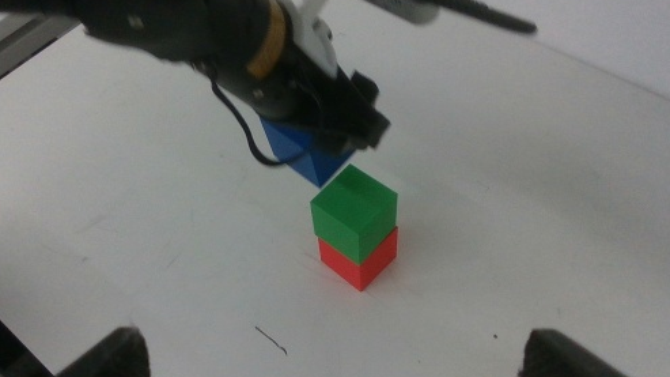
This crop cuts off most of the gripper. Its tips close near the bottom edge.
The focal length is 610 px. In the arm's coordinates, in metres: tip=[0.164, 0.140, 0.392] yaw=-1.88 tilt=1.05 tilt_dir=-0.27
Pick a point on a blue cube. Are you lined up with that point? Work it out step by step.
Blue cube: at (306, 153)
Where the gripper would land if it went straight down: below the image
Error right in the image ≈ -0.018 m
Error up in the image ≈ 0.239 m
Image right, in the arm's axes = (cos(yaw), sin(yaw)) = (cos(-1.88), sin(-1.88)) = (-0.304, -0.953)
Image up, in the arm's axes = (-sin(yaw), cos(yaw)) = (0.953, -0.304)
Move = error right · image right + error up · image up = -0.018 · (-0.304, -0.953) + 0.239 · (0.953, -0.304) = (0.233, -0.056) m
Goal = tip + move = (0.164, 0.140) + (0.233, -0.056) = (0.397, 0.084) m
Length of the move = √(0.233² + (-0.056)²) = 0.240 m
Lined up (within 0.02 m)? 0.240 ≥ 0.02, so no
